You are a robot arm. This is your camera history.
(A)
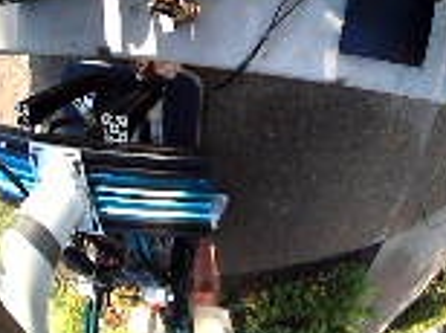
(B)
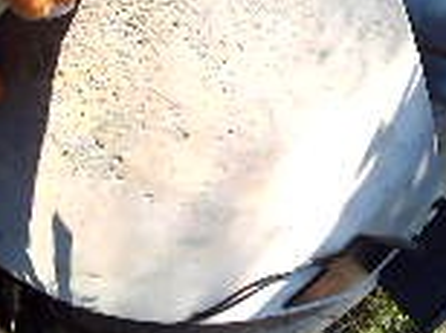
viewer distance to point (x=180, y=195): 202 mm
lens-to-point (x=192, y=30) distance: 129 mm
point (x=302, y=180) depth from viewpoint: 236 mm
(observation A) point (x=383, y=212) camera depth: 1535 mm
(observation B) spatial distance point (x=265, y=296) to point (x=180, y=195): 314 mm
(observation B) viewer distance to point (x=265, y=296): 399 mm
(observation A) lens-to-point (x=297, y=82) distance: 979 mm
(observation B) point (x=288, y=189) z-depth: 235 mm
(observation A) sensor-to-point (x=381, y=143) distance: 1177 mm
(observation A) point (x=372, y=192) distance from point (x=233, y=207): 1014 mm
